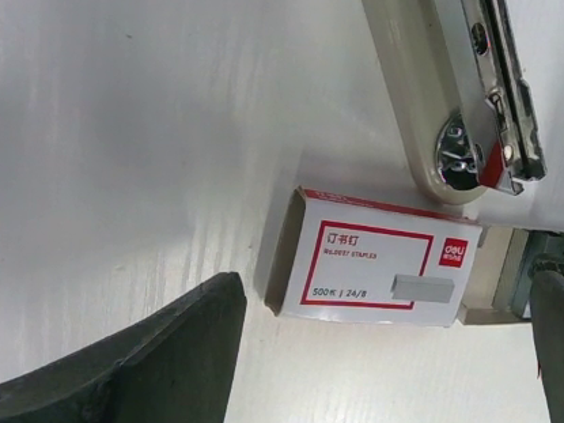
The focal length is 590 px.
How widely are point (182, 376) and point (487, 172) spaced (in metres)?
0.113

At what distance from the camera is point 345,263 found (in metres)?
0.180

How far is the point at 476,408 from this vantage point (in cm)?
24.6

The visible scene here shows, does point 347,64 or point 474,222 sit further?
point 474,222

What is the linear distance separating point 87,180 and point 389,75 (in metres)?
0.091

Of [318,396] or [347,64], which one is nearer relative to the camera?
[347,64]

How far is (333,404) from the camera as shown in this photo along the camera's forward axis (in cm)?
21.3

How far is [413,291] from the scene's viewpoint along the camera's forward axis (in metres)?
0.194

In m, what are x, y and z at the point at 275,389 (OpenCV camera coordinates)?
(-0.002, 0.060, 0.200)

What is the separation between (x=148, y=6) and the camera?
5.95 inches

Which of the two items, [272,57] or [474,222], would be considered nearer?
[272,57]

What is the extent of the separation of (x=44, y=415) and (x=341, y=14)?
0.440ft

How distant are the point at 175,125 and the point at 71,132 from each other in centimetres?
2.5

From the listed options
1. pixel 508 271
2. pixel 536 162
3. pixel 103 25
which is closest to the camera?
pixel 103 25

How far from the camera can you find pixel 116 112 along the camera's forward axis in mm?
156

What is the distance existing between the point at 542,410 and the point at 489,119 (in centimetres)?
17.2

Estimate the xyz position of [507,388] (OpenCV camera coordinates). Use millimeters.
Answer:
(102, 80, 252)

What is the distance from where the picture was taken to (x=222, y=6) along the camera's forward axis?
0.157 metres

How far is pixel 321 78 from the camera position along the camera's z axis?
0.568ft

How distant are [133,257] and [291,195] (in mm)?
48

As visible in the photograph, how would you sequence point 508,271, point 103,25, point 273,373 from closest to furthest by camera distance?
point 103,25 < point 273,373 < point 508,271

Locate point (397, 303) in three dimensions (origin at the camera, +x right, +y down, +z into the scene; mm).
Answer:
(39, 31, 192)

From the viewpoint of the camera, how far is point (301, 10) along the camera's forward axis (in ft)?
0.542
